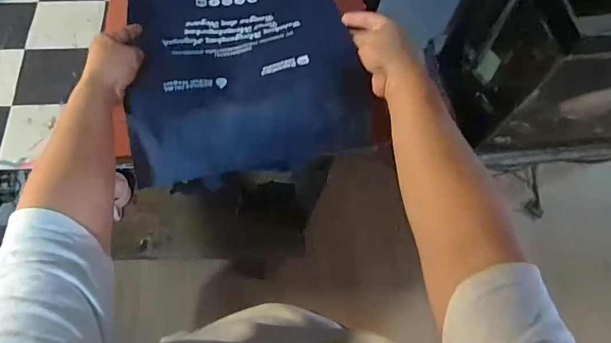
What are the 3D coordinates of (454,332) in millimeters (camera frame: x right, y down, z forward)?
(112, 123, 344)

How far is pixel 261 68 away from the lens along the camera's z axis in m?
0.519

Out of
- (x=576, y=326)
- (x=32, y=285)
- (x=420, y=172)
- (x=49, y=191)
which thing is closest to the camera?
(x=32, y=285)

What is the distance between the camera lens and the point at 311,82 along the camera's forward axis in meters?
0.524

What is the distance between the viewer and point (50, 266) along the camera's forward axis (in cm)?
28.6

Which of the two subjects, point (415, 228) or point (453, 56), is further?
point (453, 56)

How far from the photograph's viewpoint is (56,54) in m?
0.766

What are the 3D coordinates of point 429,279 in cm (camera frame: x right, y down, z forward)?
(11.7, 10.5, 42.9)

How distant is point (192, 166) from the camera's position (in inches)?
20.71

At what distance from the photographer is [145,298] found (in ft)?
2.420

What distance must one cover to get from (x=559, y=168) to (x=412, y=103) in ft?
5.505

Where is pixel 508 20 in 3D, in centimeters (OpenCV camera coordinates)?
(40.8, -31.2, 92.5)

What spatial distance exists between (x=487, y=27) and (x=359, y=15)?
54.4 cm

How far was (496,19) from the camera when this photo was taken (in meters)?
0.948

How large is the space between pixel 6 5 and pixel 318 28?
2.239 ft

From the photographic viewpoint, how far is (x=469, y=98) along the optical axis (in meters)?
1.103

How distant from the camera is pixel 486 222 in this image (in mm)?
396

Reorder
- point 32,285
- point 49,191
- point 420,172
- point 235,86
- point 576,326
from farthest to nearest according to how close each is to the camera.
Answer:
point 576,326, point 235,86, point 420,172, point 49,191, point 32,285

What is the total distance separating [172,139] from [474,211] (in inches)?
13.46

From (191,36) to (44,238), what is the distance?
37.1 centimetres

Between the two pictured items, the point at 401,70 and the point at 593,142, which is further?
the point at 593,142

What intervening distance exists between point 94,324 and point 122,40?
37.2cm

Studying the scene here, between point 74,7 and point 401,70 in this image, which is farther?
point 74,7
